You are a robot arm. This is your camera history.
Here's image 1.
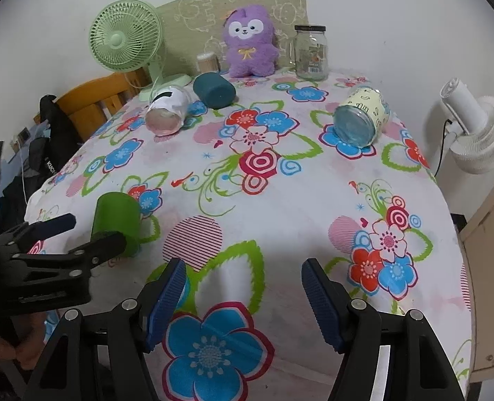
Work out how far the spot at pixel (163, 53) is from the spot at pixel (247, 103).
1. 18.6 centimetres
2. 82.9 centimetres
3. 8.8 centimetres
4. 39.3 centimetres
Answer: 4
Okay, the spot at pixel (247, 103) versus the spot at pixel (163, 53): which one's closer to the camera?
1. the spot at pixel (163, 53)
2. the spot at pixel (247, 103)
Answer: 2
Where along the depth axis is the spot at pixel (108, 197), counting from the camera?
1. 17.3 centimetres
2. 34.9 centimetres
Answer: 1
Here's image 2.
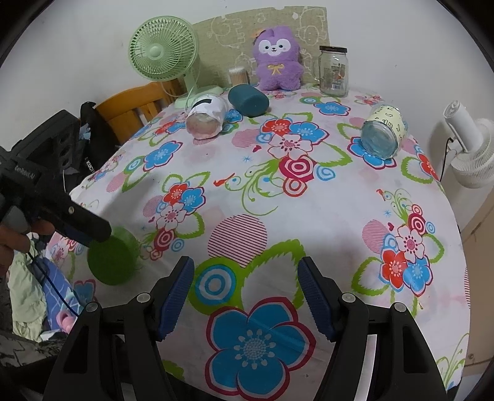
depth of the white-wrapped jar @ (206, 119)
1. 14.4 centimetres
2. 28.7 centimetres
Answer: 2
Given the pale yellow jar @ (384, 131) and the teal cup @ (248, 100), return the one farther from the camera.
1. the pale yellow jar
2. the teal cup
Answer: 2
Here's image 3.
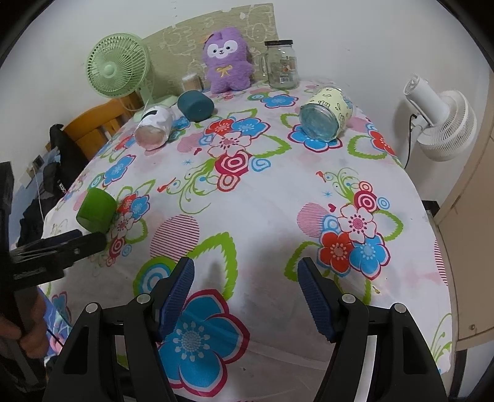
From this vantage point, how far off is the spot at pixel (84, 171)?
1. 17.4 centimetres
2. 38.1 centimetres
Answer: 2
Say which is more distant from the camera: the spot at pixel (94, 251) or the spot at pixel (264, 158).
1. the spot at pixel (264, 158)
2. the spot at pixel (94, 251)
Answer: 1
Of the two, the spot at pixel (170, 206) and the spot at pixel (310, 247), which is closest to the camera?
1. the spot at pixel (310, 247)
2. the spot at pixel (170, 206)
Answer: 1
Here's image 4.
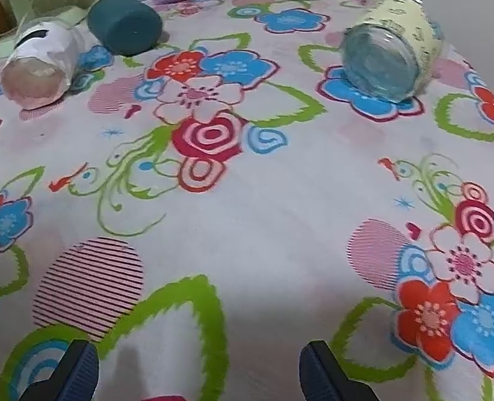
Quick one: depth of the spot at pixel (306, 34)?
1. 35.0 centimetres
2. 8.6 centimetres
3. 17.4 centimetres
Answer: 1
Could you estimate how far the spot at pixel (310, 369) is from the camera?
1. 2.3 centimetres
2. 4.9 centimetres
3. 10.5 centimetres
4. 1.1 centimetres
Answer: 3
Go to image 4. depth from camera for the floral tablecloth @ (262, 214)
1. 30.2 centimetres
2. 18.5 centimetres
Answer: 2
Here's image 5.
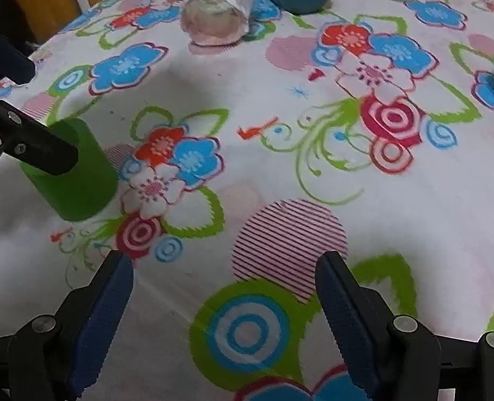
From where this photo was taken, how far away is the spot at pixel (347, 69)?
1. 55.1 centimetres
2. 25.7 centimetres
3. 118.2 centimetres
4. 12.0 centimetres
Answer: 2
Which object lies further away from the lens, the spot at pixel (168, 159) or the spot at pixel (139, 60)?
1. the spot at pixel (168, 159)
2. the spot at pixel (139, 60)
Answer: 2
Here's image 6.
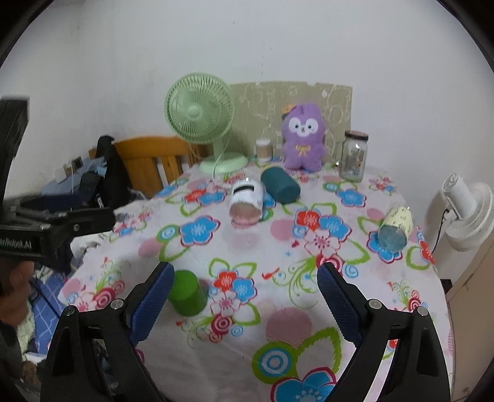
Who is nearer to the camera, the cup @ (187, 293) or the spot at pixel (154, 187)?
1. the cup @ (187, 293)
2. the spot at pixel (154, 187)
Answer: 1
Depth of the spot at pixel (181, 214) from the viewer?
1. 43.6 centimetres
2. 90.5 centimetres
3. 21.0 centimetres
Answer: 1
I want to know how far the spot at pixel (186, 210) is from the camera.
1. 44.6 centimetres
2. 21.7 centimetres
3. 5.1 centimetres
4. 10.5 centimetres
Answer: 1
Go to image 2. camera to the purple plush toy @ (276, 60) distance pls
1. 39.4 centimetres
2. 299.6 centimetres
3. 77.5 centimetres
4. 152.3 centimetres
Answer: 1
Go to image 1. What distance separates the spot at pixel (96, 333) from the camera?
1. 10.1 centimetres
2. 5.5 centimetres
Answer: 2
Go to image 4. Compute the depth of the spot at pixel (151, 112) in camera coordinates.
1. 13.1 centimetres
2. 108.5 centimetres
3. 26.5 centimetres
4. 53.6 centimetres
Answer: 3
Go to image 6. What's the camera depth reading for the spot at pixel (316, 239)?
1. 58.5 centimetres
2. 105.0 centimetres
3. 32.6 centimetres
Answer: 3
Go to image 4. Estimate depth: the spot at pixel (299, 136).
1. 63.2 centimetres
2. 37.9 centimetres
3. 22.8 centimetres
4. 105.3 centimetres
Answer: 3
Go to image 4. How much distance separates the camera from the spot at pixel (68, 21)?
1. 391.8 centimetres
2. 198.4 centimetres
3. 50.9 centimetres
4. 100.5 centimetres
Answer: 3
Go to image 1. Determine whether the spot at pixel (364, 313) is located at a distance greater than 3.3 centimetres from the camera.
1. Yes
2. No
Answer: 1
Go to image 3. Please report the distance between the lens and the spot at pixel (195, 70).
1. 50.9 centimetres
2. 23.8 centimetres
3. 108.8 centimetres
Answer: 1
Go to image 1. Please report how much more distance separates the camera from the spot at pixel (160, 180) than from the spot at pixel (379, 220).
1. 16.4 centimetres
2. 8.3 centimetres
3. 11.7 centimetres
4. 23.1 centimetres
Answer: 2
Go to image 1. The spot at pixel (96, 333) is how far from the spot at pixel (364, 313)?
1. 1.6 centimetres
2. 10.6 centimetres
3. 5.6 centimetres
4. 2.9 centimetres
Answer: 2
